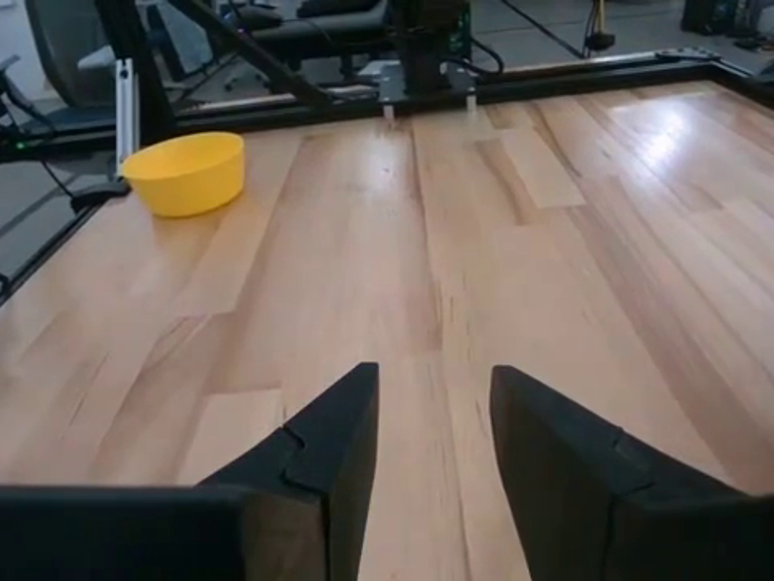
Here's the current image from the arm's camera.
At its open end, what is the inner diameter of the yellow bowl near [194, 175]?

4.2 inches

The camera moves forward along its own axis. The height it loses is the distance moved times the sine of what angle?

34°

